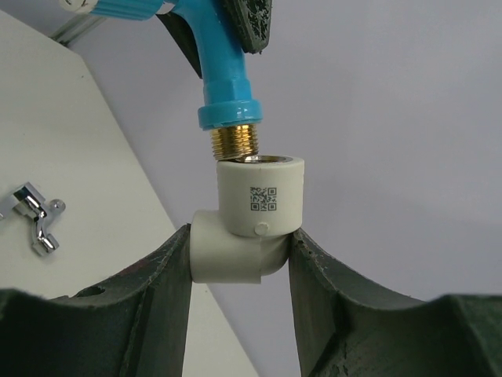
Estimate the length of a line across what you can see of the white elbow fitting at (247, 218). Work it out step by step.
Real span ≈ 4.6 cm
Endpoints: (194, 217), (301, 221)
Span in the image = √((301 − 194)² + (221 − 217)²) = 107 px
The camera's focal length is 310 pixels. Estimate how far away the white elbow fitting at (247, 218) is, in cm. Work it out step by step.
Distance = focal length × real span ÷ span in the image = 310 × 4.6 ÷ 107 = 13.3 cm
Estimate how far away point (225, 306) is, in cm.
71.6
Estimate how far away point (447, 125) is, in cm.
62.5
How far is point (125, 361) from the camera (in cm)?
6.4
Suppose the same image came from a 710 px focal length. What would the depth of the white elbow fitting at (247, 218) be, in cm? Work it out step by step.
Distance = focal length × real span ÷ span in the image = 710 × 4.6 ÷ 107 = 30.5 cm
